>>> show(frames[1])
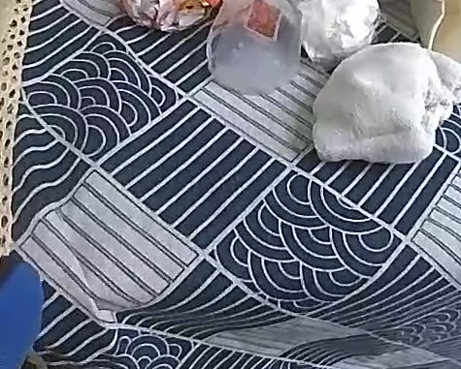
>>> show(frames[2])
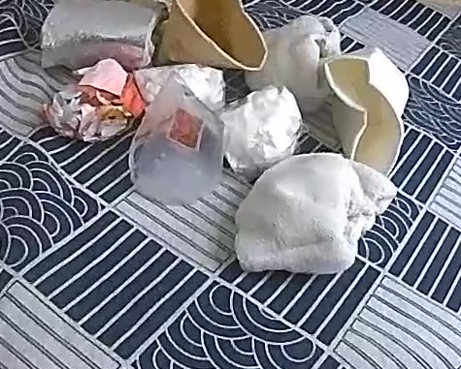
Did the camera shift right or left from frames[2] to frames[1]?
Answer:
Left
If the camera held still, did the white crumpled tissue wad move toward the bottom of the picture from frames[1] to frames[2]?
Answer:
Yes
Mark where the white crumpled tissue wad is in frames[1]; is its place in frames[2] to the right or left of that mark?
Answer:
Left
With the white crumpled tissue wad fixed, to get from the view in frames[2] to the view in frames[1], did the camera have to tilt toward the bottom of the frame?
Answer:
Yes
